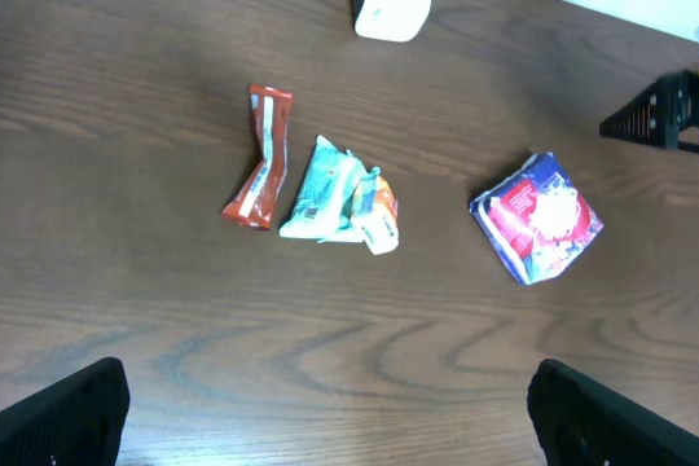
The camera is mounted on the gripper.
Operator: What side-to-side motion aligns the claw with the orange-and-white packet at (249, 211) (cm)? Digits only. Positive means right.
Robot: -8
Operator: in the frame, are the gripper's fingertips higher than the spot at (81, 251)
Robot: no
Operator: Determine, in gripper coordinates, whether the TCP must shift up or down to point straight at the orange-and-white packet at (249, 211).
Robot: down
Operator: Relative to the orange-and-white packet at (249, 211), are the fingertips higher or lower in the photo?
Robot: lower
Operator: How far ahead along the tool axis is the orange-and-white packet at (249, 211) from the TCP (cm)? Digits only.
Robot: 32
